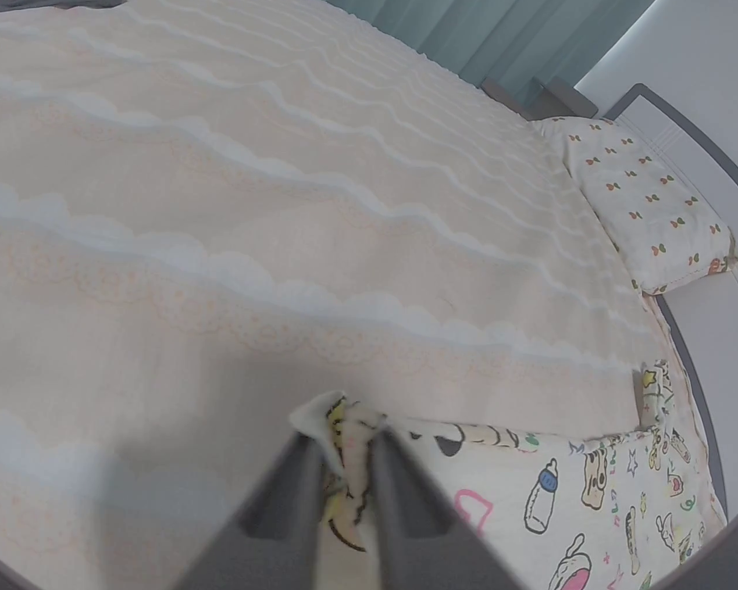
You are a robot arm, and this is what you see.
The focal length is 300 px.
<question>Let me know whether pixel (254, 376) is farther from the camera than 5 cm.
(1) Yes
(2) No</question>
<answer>(1)</answer>
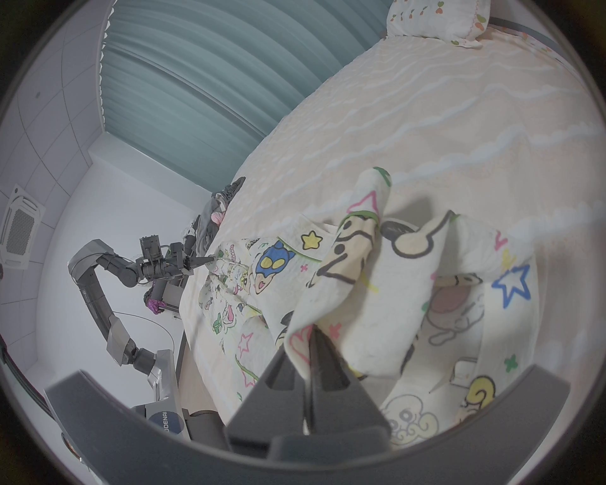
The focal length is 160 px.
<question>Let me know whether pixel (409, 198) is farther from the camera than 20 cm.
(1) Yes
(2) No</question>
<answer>(2)</answer>
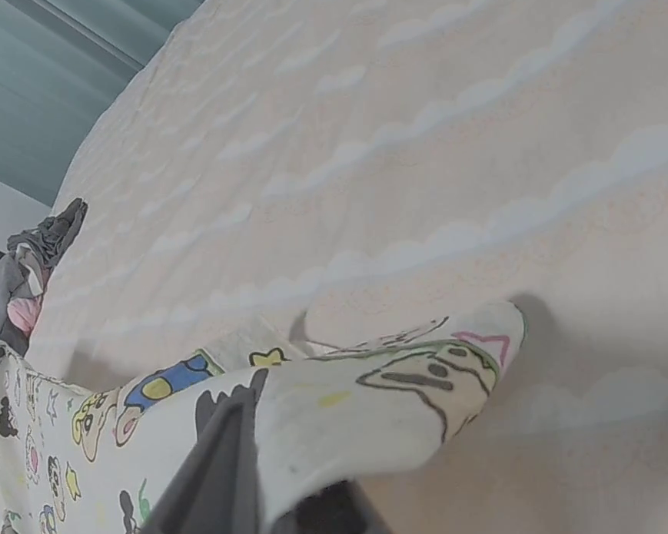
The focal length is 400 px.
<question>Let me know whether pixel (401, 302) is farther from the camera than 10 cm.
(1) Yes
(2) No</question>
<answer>(1)</answer>
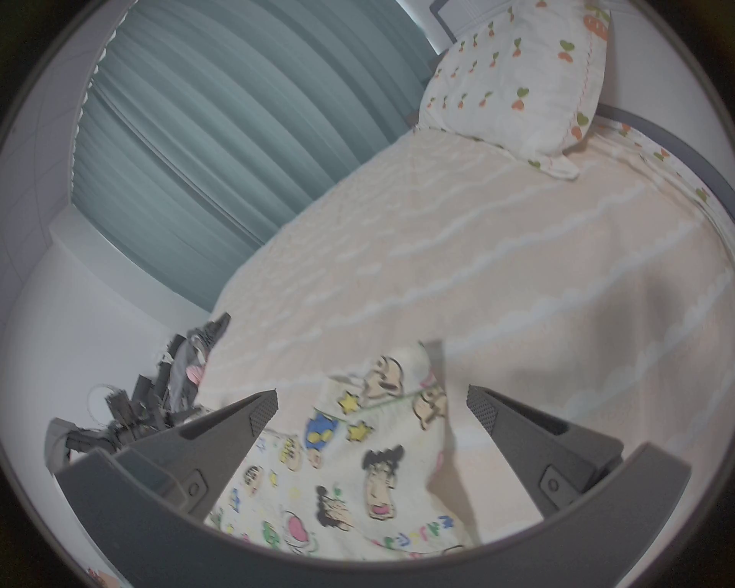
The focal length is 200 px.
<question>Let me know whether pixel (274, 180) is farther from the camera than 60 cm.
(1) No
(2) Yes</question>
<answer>(2)</answer>
